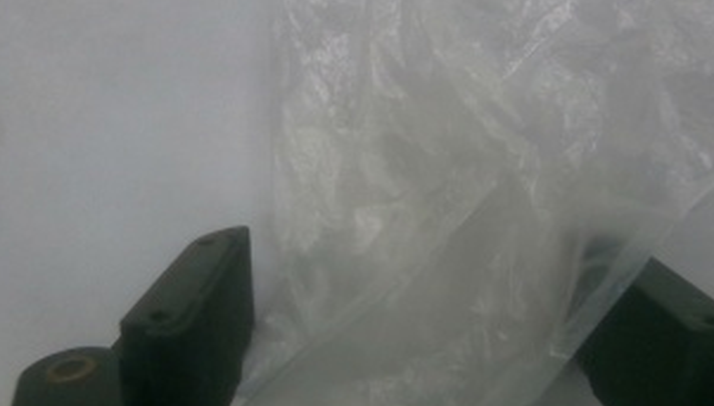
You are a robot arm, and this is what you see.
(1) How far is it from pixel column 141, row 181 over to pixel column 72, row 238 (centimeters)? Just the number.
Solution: 2.0
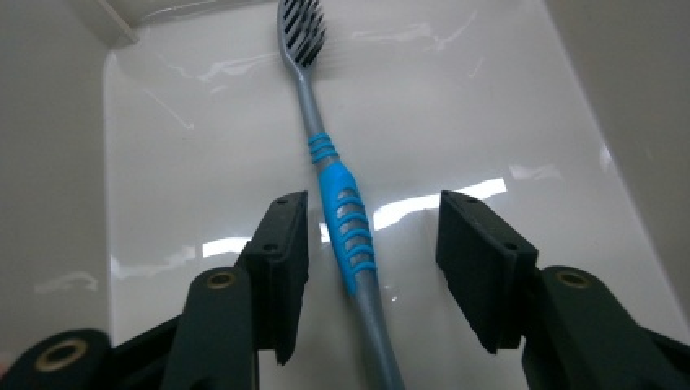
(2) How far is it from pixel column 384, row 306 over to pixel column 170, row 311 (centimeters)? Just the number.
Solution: 6.8
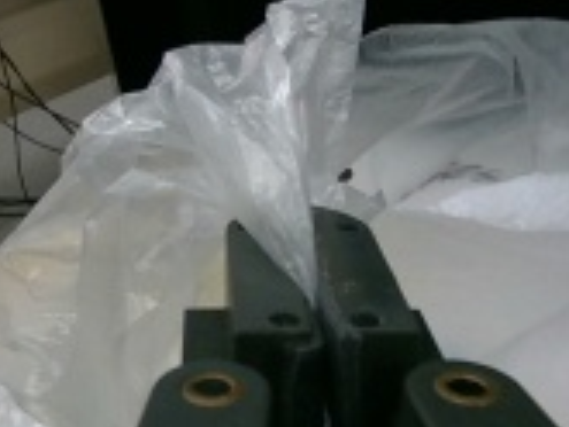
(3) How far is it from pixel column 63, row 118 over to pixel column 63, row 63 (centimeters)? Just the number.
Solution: 14.3
